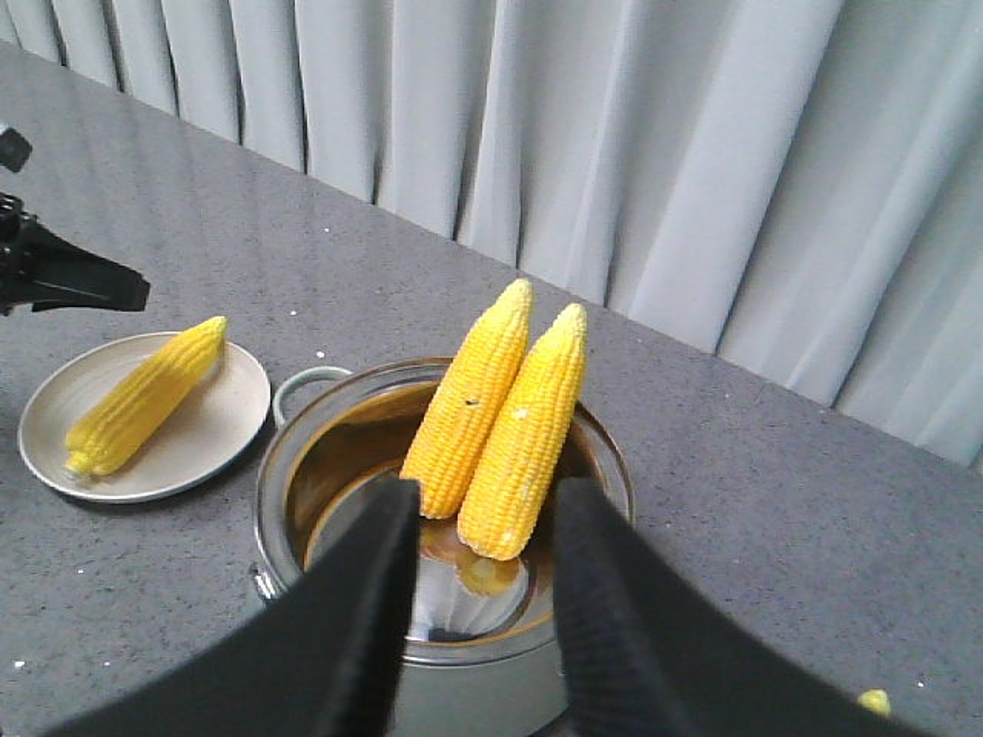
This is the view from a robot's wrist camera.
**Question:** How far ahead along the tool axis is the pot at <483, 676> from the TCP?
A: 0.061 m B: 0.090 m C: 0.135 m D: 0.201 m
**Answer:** D

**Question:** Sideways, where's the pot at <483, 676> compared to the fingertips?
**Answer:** left 0.002 m

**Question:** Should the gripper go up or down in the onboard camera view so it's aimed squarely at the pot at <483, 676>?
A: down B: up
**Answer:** A

